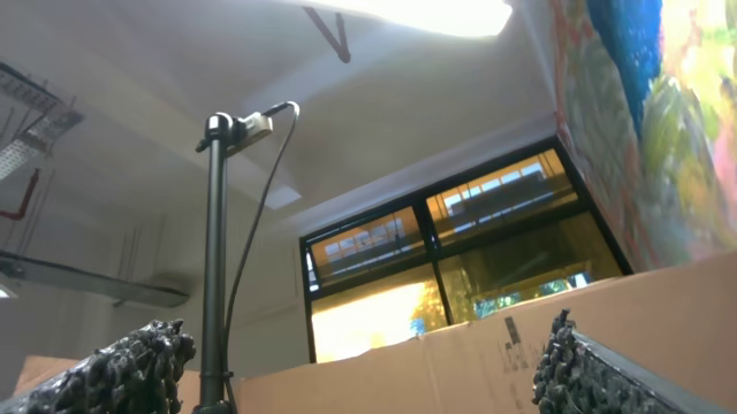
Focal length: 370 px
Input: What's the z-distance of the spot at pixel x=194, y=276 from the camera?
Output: That's 12.6 ft.
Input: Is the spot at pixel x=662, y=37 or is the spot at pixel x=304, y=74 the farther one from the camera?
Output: The spot at pixel x=304, y=74 is the farther one.
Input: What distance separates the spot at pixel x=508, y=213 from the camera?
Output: Roughly 9.8 ft from the viewpoint.
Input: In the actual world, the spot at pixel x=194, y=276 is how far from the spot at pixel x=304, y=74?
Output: Close to 8.4 ft.
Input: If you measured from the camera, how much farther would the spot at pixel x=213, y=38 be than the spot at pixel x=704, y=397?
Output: 4.7 ft, approximately.
